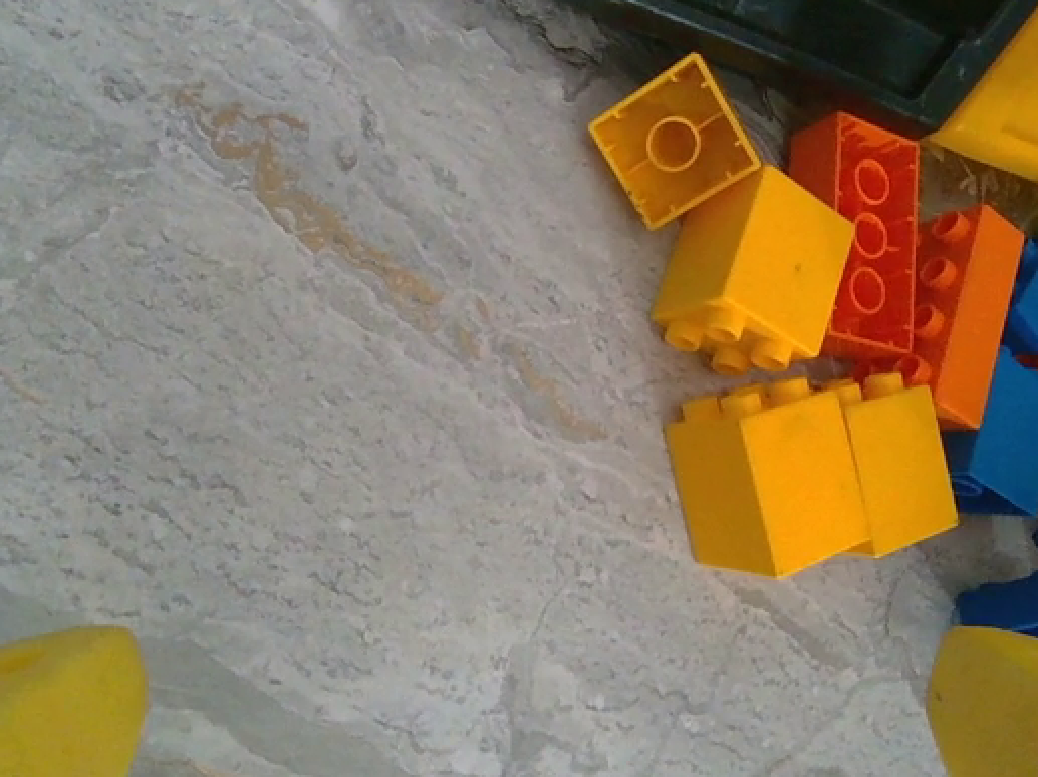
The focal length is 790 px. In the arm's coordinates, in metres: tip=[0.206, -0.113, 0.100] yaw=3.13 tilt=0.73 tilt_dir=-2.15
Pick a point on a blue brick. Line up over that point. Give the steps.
Blue brick: at (998, 460)
Where the gripper would land: (360, 591)
Error right in the image ≈ 0.170 m
Error up in the image ≈ 0.030 m
Image right, in the arm's axes = (cos(yaw), sin(yaw)) = (cos(3.13), sin(3.13)) = (-1.000, 0.012)
Image up, in the arm's axes = (-sin(yaw), cos(yaw)) = (-0.012, -1.000)
Move = error right × image right + error up × image up = 0.170 × (-1.000, 0.012) + 0.030 × (-0.012, -1.000) = (-0.170, -0.028) m
Target = tip + move = (0.206, -0.113) + (-0.170, -0.028) = (0.036, -0.141) m
Length of the move = √((-0.170)² + (-0.028)²) = 0.172 m
Lined up already (within 0.02 m)? 0.172 ≥ 0.02, so no
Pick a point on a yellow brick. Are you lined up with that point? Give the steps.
Yellow brick: at (896, 436)
Where the gripper would land: (360, 591)
Error right in the image ≈ 0.130 m
Error up in the image ≈ 0.036 m
Image right, in the arm's axes = (cos(yaw), sin(yaw)) = (cos(3.13), sin(3.13)) = (-1.000, 0.012)
Image up, in the arm's axes = (-sin(yaw), cos(yaw)) = (-0.012, -1.000)
Move = error right × image right + error up × image up = 0.130 × (-1.000, 0.012) + 0.036 × (-0.012, -1.000) = (-0.130, -0.034) m
Target = tip + move = (0.206, -0.113) + (-0.130, -0.034) = (0.076, -0.147) m
Length of the move = √((-0.130)² + (-0.034)²) = 0.134 m
Lined up (within 0.02 m)? 0.134 ≥ 0.02, so no
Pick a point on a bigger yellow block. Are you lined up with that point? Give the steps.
Bigger yellow block: at (761, 249)
Where the gripper would land: (360, 591)
Error right in the image ≈ 0.086 m
Error up in the image ≈ 0.079 m
Image right, in the arm's axes = (cos(yaw), sin(yaw)) = (cos(3.13), sin(3.13)) = (-1.000, 0.012)
Image up, in the arm's axes = (-sin(yaw), cos(yaw)) = (-0.012, -1.000)
Move = error right × image right + error up × image up = 0.086 × (-1.000, 0.012) + 0.079 × (-0.012, -1.000) = (-0.087, -0.078) m
Target = tip + move = (0.206, -0.113) + (-0.087, -0.078) = (0.119, -0.191) m
Length of the move = √((-0.087)² + (-0.078)²) = 0.117 m
Lined up (within 0.02 m)? 0.117 ≥ 0.02, so no
